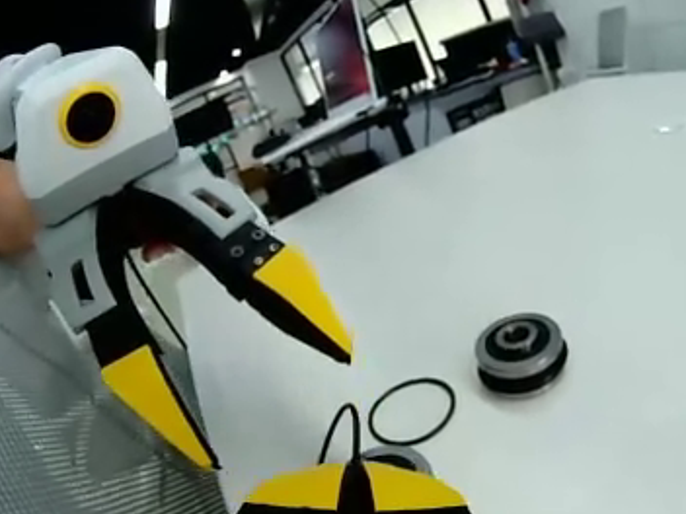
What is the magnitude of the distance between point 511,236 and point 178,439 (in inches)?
10.87

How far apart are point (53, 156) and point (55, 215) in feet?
0.093

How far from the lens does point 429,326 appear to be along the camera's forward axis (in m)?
0.245

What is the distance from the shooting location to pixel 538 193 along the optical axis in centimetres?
36.1

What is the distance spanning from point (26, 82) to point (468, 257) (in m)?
0.304

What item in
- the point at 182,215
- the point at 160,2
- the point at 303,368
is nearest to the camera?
the point at 182,215

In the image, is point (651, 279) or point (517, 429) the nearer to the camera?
point (517, 429)

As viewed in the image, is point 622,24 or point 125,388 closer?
point 125,388

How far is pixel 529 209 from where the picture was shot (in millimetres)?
339

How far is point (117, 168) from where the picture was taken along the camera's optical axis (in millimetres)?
160

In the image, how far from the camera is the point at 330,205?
61.9cm

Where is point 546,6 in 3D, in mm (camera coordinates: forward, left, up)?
(1808, -1141, 1422)

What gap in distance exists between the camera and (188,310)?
0.453 meters

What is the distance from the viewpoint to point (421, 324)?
0.825 feet

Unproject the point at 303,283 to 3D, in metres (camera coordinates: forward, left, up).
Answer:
(0.153, 0.015, -0.010)

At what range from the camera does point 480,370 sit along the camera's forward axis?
0.583 ft

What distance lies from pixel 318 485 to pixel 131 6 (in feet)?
11.941
